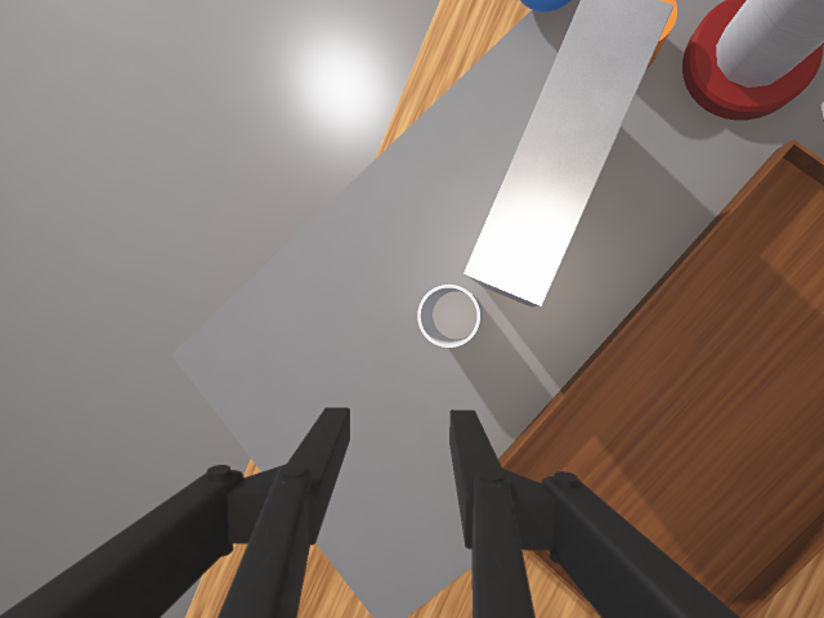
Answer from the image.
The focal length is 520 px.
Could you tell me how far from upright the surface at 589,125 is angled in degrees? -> 90 deg
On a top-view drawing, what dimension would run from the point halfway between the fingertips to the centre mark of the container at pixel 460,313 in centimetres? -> 3.3 cm
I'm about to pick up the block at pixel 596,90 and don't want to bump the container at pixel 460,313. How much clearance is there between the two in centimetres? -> 0.9 cm
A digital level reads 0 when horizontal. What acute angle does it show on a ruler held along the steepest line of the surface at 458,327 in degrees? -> 0 deg
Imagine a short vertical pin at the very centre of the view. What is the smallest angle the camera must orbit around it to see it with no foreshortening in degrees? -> 79 deg
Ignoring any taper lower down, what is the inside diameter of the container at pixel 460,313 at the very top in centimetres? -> 4.2 cm
